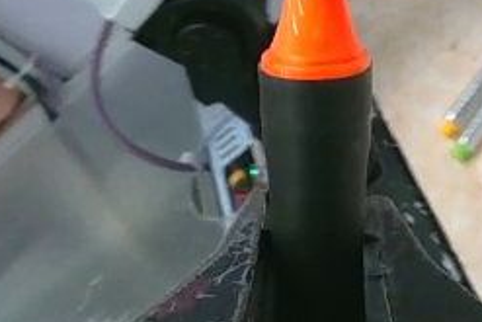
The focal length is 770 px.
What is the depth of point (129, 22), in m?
0.425
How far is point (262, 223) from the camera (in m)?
0.119
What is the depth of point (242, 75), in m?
0.468
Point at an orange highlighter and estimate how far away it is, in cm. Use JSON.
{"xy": [315, 65], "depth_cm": 10.6}
